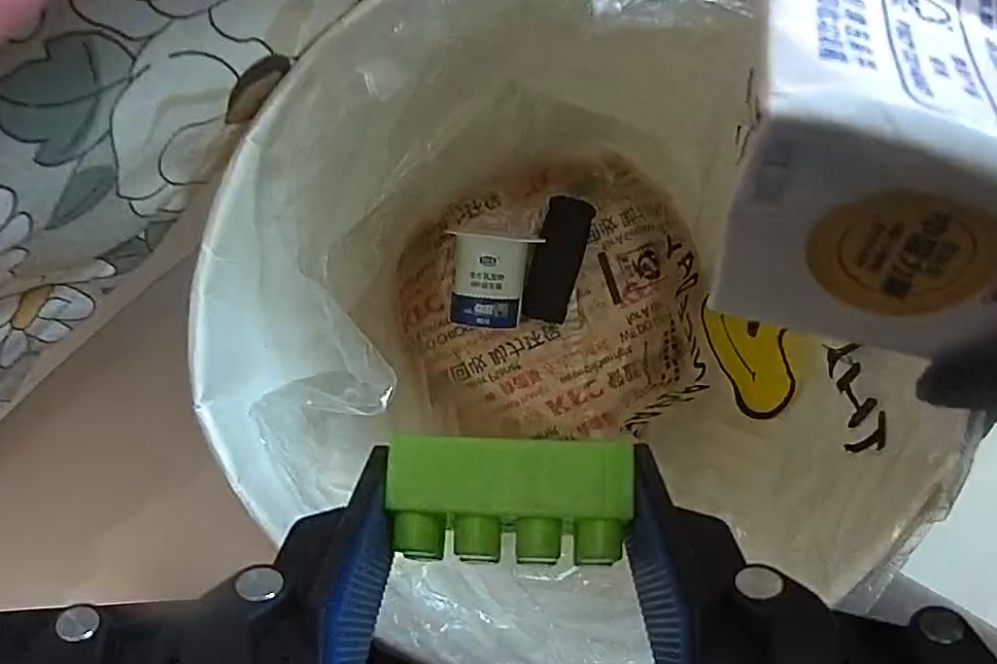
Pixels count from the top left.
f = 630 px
Question: With respect to the floral cloth at pixel (x=98, y=119), is the small white cup on the right or the left as seen in the photo?
Answer: Right

Question: Given the green toy brick at pixel (x=510, y=486), is the white round bin at pixel (x=263, y=202) left or right of it in the image?
Answer: Left

Question: To bring the black cylinder to the floral cloth at pixel (x=98, y=119), should the robot move it toward the left or the right side of the image?
Answer: Left

Question: In screen terms, is the green toy brick at pixel (x=510, y=486) up or down from the small white cup?
Answer: Down

Question: Is the small white cup under 2 centimetres across? Reply YES or NO.
Answer: NO

Question: Seen from the wrist camera, is moving the white round bin at pixel (x=263, y=202) toward the carton at pixel (x=973, y=140) a move to the right or to the left?
Answer: Right

Question: Looking from the green toy brick at pixel (x=510, y=486) in the image, is the white round bin at pixel (x=263, y=202) up or down?
Answer: Up

Question: Which direction in the image, down or up, should the small white cup be moved toward the floral cloth at pixel (x=98, y=119)?
Answer: Up

